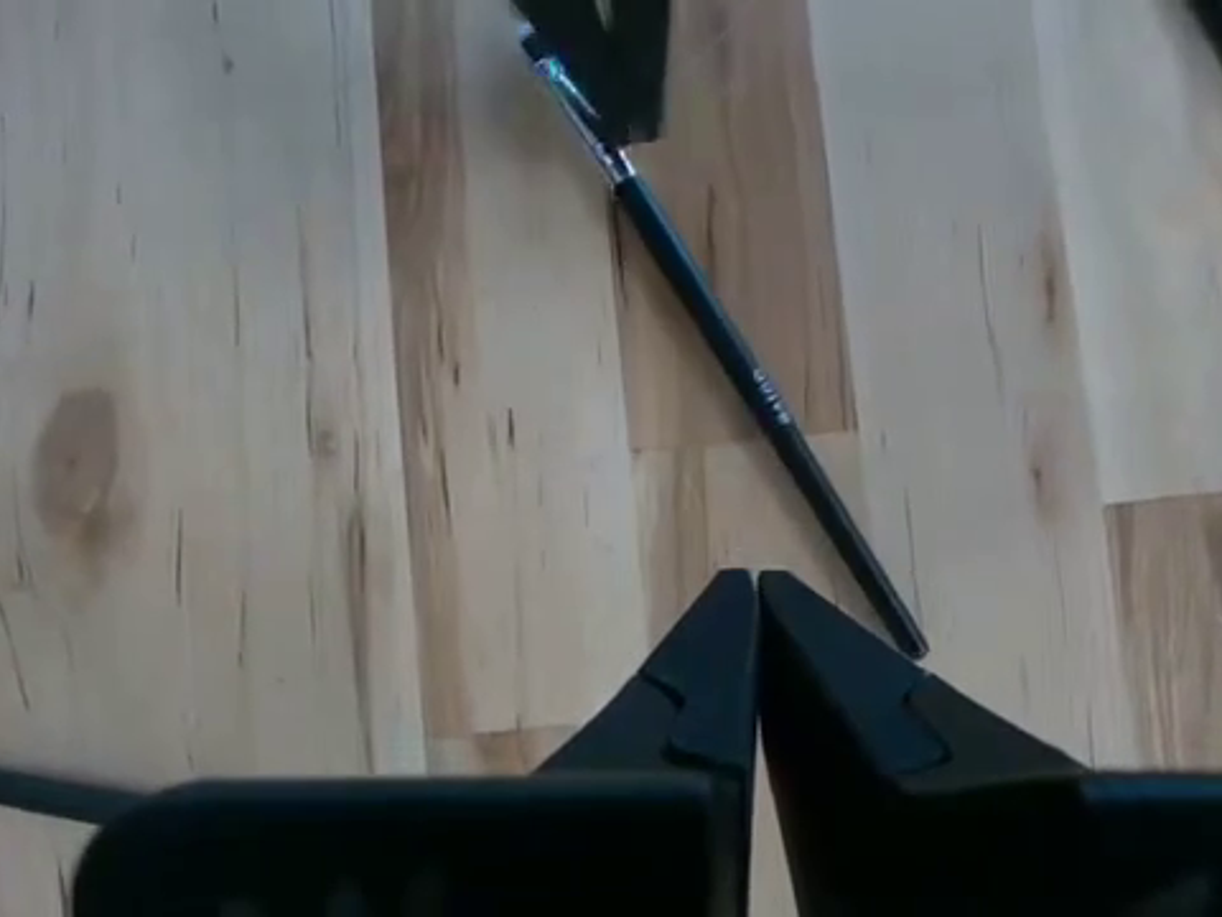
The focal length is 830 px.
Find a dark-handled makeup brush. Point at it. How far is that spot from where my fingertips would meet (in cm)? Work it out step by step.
Where the fingertips would meet: pixel (766, 601), depth ≈ 10.9 cm
Dark-handled makeup brush: pixel (719, 340), depth ≈ 15.8 cm
Ahead = object depth − fingertip depth = 15.8 − 10.9 = 4.9 cm
Right of the fingertips ≈ -0.4 cm
Down from the fingertips ≈ -4.2 cm
Straight-line distance = √(ahead² + right² + down²) = √(4.9² + (-0.4)² + (-4.2)²) = 6.5 cm
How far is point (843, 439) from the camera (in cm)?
15.6
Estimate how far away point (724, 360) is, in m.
0.158
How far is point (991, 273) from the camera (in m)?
0.158
